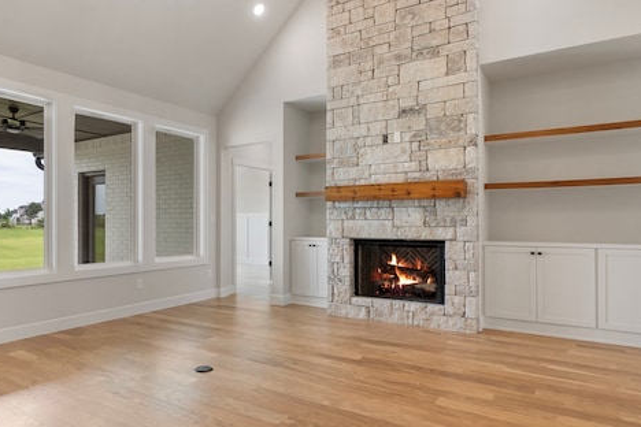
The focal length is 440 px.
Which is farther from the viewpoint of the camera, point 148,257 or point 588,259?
point 148,257

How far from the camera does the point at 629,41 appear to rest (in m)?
4.25

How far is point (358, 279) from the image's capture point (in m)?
5.37

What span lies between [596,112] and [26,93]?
5.78 metres

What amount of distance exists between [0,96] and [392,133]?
4028mm

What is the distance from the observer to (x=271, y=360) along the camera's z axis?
11.6 feet

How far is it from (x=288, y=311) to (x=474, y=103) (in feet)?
10.4

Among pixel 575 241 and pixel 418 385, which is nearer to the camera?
pixel 418 385

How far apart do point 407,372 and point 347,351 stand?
2.20ft

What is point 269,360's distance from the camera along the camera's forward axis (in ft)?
11.6

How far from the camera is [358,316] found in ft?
17.1

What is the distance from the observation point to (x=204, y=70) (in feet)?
19.0

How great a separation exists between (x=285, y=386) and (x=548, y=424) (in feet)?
5.15

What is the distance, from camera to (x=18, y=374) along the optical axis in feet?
10.2

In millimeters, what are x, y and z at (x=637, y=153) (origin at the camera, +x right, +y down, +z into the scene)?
(3112, -581, 4649)

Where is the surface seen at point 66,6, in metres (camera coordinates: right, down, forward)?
(-2.41, -1.97, 4.09)

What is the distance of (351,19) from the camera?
538cm

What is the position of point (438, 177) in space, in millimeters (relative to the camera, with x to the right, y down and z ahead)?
(1230, -376, 4781)

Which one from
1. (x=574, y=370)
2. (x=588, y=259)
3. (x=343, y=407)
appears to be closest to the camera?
(x=343, y=407)

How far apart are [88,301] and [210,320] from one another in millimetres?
1369

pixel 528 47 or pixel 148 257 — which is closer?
pixel 528 47

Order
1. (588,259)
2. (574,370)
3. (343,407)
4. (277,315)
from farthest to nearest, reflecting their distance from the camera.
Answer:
(277,315), (588,259), (574,370), (343,407)

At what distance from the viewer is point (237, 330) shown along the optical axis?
448 centimetres
